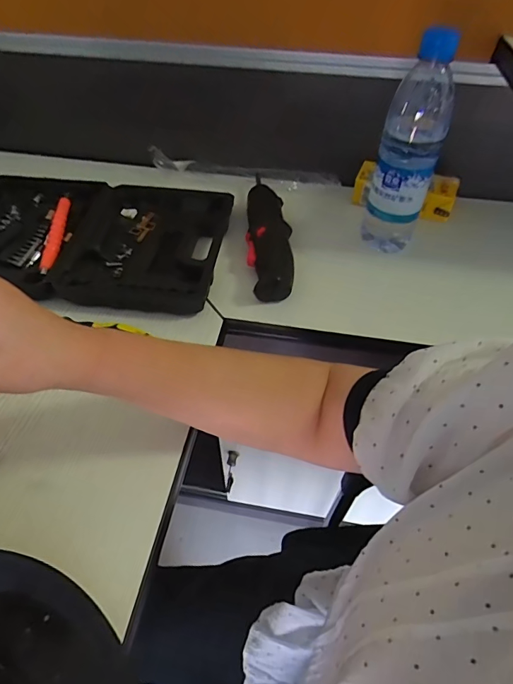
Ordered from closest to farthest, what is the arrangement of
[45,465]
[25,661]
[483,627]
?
[483,627] → [25,661] → [45,465]

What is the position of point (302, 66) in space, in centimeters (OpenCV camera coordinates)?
(5.7, -34.0, 52.5)

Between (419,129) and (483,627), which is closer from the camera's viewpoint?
(483,627)

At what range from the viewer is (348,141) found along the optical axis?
62.3cm

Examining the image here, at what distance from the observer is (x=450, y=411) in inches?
10.57

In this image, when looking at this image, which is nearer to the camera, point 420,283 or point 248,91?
point 420,283

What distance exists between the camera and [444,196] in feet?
1.815

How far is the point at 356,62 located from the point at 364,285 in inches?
10.56

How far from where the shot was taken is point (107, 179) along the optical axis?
685 millimetres

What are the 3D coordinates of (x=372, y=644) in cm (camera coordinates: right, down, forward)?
(6.4, 16.8, 23.6)

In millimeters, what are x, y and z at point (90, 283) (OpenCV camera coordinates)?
(-178, -62, 456)

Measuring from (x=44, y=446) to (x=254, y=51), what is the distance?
49.9 centimetres

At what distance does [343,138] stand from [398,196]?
210 mm

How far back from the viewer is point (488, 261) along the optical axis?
0.535 metres

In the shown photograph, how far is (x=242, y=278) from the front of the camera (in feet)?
1.630

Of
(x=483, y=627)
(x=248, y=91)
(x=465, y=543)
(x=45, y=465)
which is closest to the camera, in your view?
(x=483, y=627)

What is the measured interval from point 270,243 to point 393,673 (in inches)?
15.30

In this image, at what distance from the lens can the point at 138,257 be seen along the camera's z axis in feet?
1.671

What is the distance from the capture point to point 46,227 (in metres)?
0.531

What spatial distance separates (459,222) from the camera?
0.566 m

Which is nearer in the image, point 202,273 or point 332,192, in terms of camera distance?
point 202,273

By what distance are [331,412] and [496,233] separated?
0.404 m

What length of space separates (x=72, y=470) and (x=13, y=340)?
0.520 ft
